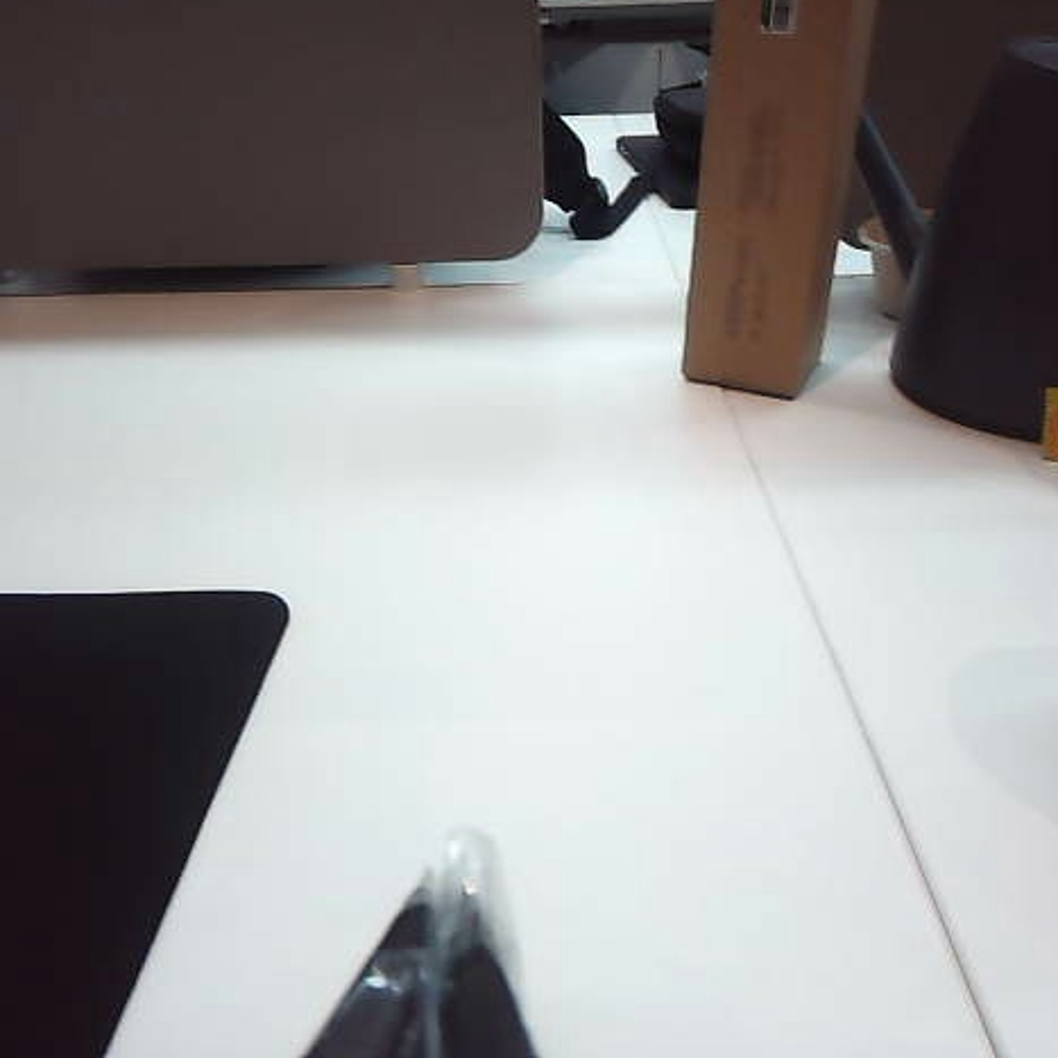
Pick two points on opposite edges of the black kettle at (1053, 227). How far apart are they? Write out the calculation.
Real size ≈ 16.2 cm
Edges: (1053, 41), (1053, 384)
Size in pixels = 384 − 41 = 343 px
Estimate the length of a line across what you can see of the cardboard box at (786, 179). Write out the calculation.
Real size ≈ 7.6 cm
Edges: (700, 168), (849, 187)
Size in pixels = √((849 − 700)² + (187 − 168)²) = 150 px
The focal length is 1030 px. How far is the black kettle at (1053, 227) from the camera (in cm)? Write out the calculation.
Depth = focal length × real size / size in pixels = 1030 × 16.2 / 343 = 48.6 cm
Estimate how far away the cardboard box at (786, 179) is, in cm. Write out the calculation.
Depth = focal length × real size / size in pixels = 1030 × 7.6 / 150 = 52.2 cm
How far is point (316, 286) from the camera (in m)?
0.756
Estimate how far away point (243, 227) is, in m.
0.716
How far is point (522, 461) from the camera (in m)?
0.507
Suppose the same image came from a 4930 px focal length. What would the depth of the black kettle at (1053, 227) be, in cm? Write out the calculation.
Depth = focal length × real size / size in pixels = 4930 × 16.2 / 343 = 232.8 cm
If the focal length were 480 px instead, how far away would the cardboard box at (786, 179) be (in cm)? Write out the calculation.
Depth = focal length × real size / size in pixels = 480 × 7.6 / 150 = 24.3 cm
